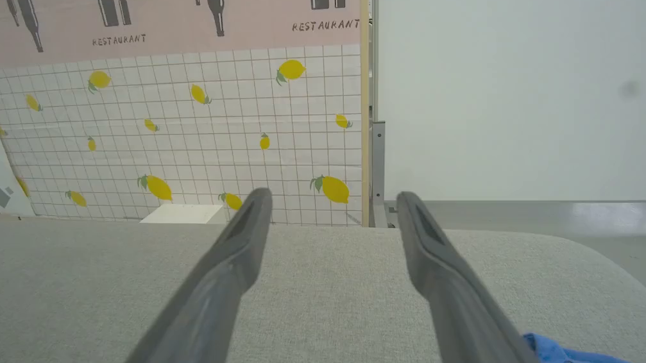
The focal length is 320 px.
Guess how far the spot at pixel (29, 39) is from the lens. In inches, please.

36.8

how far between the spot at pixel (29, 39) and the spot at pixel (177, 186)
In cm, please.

64.4

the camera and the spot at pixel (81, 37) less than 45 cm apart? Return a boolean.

false

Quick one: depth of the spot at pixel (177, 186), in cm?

108.0

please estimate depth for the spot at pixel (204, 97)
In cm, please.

94.0

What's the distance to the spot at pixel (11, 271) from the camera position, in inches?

15.4

